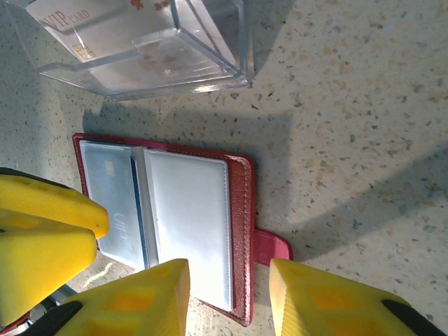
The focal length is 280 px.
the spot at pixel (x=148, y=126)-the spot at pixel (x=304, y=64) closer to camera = spot at pixel (x=304, y=64)
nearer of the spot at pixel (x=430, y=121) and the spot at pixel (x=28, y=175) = spot at pixel (x=430, y=121)
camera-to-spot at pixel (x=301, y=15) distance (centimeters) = 10.7
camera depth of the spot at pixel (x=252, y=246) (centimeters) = 14.3
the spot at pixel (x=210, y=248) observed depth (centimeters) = 15.8
